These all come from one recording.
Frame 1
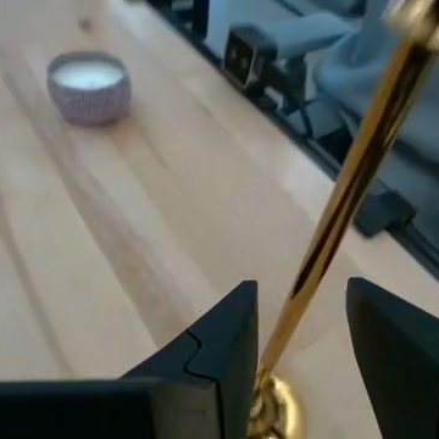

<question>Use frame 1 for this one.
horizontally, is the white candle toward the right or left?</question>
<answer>left</answer>
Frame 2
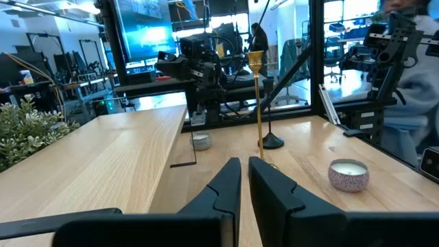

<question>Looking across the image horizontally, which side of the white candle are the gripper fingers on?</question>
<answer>left</answer>
